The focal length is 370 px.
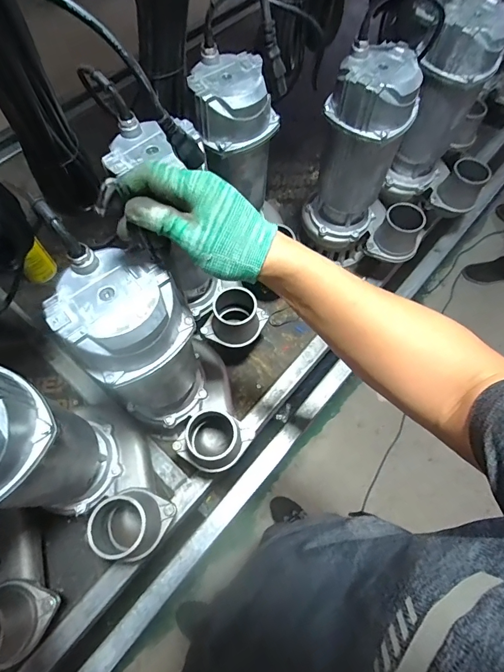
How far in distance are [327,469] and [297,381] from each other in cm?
85.0

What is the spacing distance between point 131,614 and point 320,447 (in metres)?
0.985

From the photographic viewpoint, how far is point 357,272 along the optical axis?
2.846ft

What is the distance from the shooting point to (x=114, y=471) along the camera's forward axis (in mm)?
561

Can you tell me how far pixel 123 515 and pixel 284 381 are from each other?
358 millimetres

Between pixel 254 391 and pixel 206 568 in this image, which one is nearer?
pixel 254 391

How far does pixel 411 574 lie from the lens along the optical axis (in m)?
0.256

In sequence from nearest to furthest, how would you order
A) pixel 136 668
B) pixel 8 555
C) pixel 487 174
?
pixel 8 555, pixel 487 174, pixel 136 668

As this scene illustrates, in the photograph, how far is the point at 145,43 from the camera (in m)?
0.432

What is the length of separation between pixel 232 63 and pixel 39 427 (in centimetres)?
53.7

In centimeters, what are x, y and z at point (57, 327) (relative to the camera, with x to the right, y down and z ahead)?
(-17.6, -0.8, 33.7)

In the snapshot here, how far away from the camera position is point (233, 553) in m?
1.305

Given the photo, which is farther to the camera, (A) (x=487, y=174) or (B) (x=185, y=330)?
(A) (x=487, y=174)

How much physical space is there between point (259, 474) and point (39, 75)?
2.035 ft

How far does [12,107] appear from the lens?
0.334 metres

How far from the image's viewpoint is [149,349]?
1.227 feet

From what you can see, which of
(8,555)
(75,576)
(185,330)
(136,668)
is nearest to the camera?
(185,330)

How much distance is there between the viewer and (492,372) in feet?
1.106

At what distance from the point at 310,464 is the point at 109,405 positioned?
3.273 ft

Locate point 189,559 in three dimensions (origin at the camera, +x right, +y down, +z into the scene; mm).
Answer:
(-100, 360, 597)

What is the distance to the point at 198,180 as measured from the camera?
0.967 feet

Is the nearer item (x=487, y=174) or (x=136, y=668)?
(x=487, y=174)

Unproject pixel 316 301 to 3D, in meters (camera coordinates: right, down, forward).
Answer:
(0.059, -0.031, 0.341)
